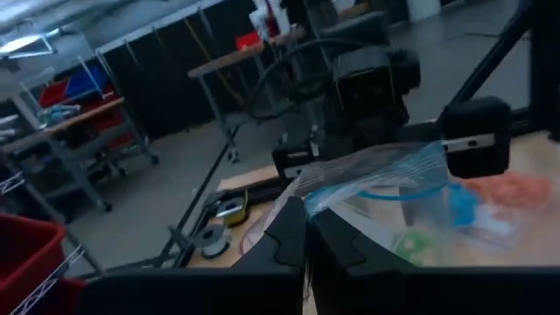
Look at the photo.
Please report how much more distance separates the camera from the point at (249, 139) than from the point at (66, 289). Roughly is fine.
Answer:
233 cm
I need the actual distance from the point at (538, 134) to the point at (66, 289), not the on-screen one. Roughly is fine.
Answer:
155 cm
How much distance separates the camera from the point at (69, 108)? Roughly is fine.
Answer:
383 cm
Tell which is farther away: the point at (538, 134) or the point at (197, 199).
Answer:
The point at (197, 199)
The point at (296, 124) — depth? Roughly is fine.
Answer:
317 cm
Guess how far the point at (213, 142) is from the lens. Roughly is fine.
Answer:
391 cm
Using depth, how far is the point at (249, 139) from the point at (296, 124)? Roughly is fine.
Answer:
62 cm
